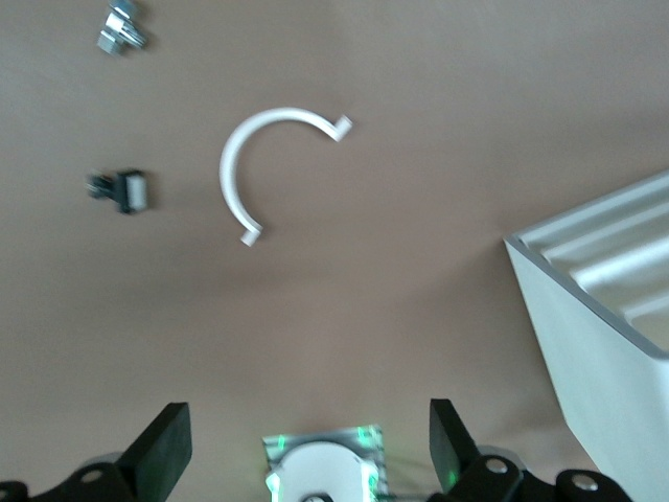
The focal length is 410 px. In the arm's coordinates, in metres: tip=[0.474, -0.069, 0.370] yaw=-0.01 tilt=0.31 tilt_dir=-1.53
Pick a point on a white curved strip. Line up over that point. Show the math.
White curved strip: at (273, 115)
Going straight down, the gripper lands at: (323, 190)
Gap right in the picture: about -0.055 m
Gap up in the picture: about 0.091 m
Picture right, in the arm's axes = (cos(yaw), sin(yaw)) = (cos(-0.01), sin(-0.01)) = (1.000, -0.010)
Picture up, in the arm's axes = (-sin(yaw), cos(yaw)) = (0.010, 1.000)
Move = gap right * picture right + gap up * picture up = -0.055 * (1.000, -0.010) + 0.091 * (0.010, 1.000) = (-0.054, 0.092) m
New position = tip + move = (0.474, -0.069) + (-0.054, 0.092) = (0.420, 0.023) m
Distance to move = sqrt((-0.054)^2 + 0.092^2) = 0.107 m
Lined up already (within 0.02 m)? 0.107 >= 0.02, so no
